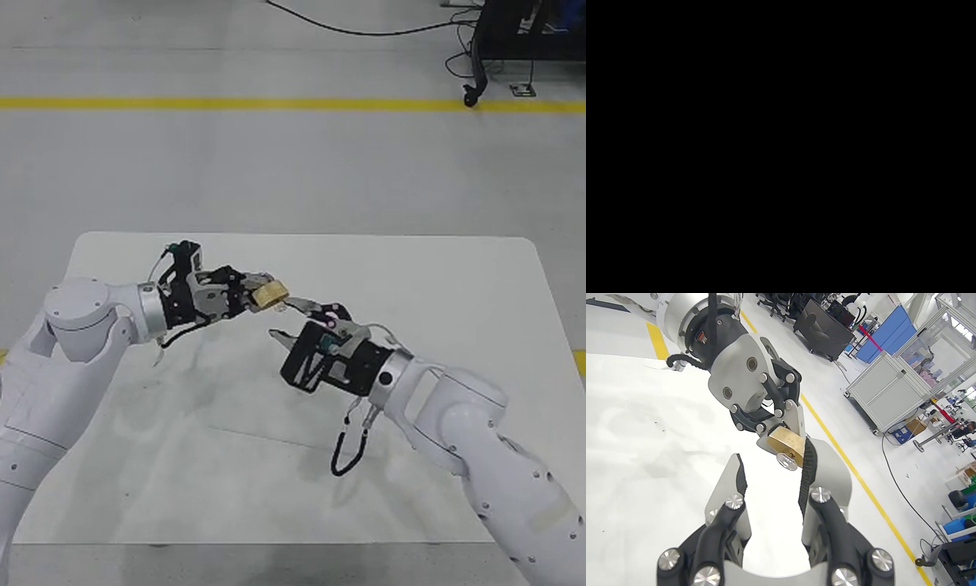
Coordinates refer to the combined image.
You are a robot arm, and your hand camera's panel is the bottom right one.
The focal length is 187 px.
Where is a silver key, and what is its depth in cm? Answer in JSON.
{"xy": [787, 460], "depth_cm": 17.3}
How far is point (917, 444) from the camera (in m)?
3.600
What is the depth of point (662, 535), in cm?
27.2
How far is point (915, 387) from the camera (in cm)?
231.2
